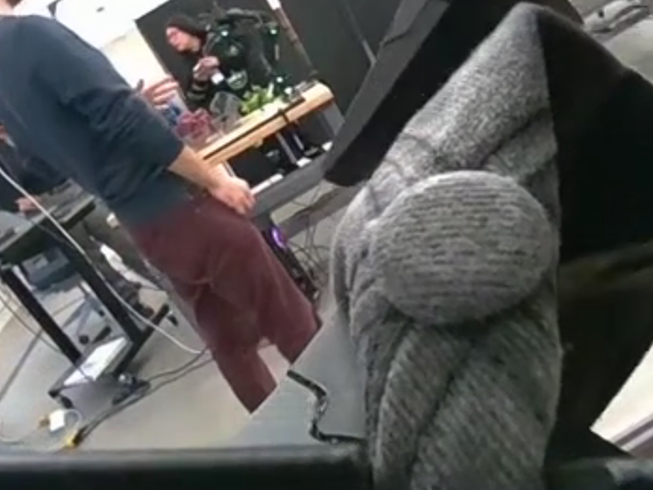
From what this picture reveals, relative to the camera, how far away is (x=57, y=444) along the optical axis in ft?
9.952

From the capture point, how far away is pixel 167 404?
288.1 centimetres

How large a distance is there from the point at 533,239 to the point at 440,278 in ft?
0.040

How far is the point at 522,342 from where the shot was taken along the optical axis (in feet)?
0.224

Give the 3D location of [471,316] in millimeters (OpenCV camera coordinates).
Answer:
(16, 8, 69)

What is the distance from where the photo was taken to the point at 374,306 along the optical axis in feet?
0.234

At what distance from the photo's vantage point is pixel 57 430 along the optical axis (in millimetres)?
3158

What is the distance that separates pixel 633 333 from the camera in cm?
11.4

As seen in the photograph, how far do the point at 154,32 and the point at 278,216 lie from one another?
5.462 feet

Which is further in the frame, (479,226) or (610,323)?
(610,323)

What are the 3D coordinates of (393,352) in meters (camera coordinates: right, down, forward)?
(0.008, 0.012, 0.069)

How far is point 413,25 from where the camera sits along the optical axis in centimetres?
13.6

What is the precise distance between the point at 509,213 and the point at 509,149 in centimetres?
1.4

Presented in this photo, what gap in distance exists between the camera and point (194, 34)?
348.3 cm

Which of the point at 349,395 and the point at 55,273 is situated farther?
the point at 55,273

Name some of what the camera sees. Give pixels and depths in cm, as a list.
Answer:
- grey hat [456, 432]: 6.4 cm

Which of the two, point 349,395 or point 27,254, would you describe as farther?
point 27,254

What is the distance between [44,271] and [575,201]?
155.80 inches
